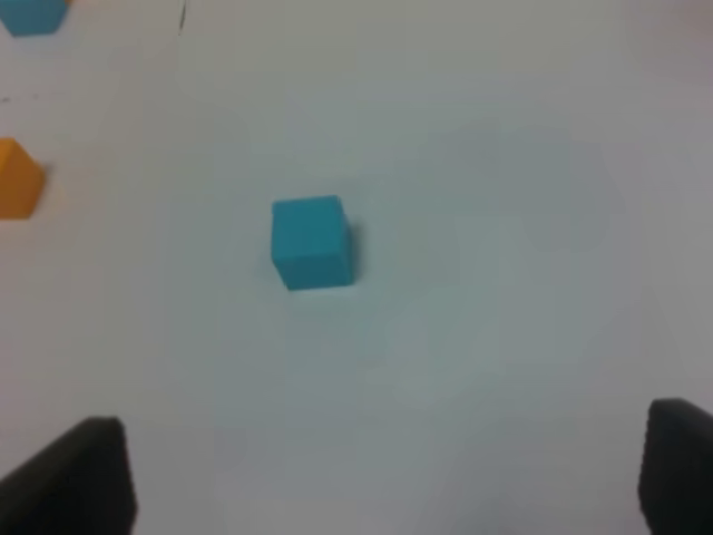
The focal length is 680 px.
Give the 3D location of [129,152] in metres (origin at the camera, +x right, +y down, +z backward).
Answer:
(-0.160, -0.081, -0.477)

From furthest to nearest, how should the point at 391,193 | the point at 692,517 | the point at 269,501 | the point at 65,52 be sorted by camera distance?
1. the point at 65,52
2. the point at 391,193
3. the point at 269,501
4. the point at 692,517

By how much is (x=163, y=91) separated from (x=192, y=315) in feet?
0.655

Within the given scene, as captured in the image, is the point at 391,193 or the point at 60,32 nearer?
the point at 391,193

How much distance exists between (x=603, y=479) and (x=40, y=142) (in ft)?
1.394

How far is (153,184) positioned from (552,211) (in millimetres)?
261

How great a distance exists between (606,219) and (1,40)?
1.607ft

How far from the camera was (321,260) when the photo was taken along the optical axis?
0.374 m

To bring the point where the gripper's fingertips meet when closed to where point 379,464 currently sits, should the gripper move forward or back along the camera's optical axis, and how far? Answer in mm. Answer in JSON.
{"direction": "forward", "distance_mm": 221}

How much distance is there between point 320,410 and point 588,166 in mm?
230

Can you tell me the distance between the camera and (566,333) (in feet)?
1.217

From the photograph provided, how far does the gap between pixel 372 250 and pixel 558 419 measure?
144 mm

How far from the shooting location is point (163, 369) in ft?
1.252

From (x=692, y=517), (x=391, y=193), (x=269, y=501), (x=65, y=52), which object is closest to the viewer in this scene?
(x=692, y=517)

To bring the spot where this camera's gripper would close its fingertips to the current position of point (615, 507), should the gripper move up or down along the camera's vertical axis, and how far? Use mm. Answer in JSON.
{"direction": "down", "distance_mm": 82}

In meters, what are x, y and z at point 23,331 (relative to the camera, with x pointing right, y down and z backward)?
(-0.197, 0.037, -0.402)

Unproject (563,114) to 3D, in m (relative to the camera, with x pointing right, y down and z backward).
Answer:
(0.138, -0.104, -0.461)

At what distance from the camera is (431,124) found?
0.466 m

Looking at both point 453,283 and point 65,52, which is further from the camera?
point 65,52

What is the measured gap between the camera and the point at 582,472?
0.330m

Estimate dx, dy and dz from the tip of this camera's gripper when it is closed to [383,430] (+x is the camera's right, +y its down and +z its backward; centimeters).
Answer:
(1.0, 5.4, -23.0)

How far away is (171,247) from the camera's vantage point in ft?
1.405

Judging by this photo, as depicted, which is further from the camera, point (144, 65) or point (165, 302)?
point (144, 65)

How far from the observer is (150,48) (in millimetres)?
539

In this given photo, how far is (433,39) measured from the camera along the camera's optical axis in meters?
0.515

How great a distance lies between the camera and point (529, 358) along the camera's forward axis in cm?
36.5

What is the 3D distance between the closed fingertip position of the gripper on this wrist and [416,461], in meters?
0.231
